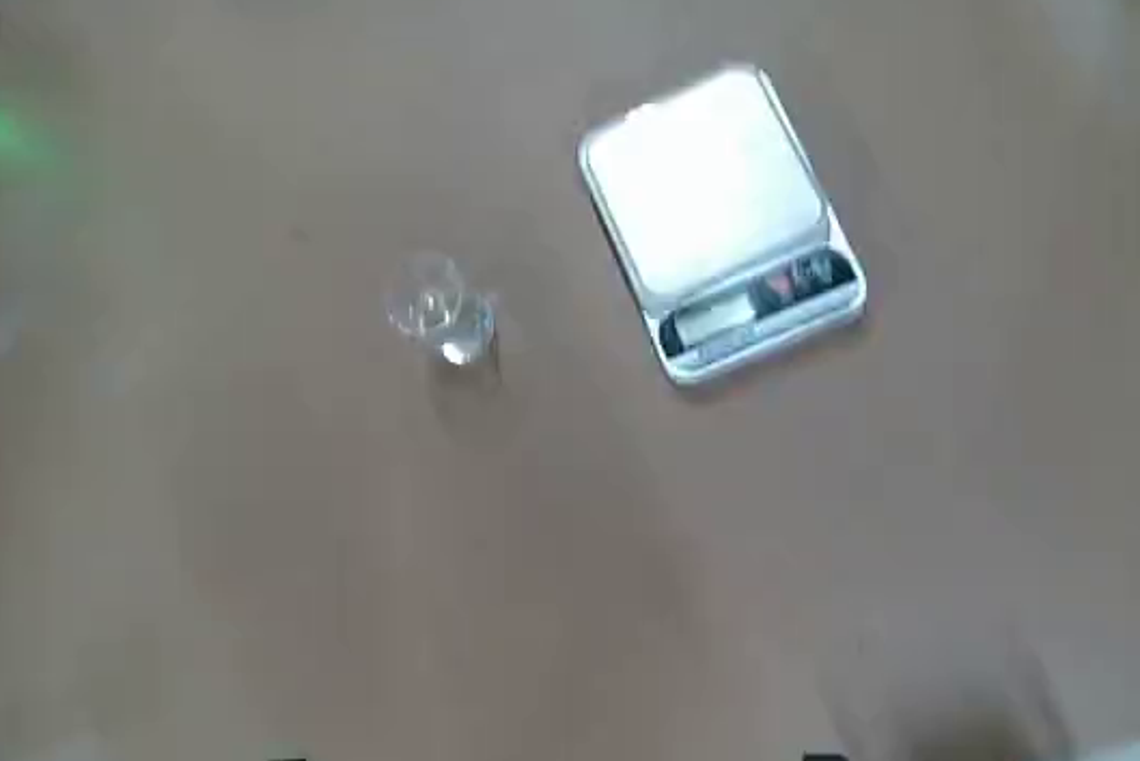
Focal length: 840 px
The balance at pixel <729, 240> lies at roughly 58.2cm from the camera.
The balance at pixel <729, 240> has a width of 14.8cm.
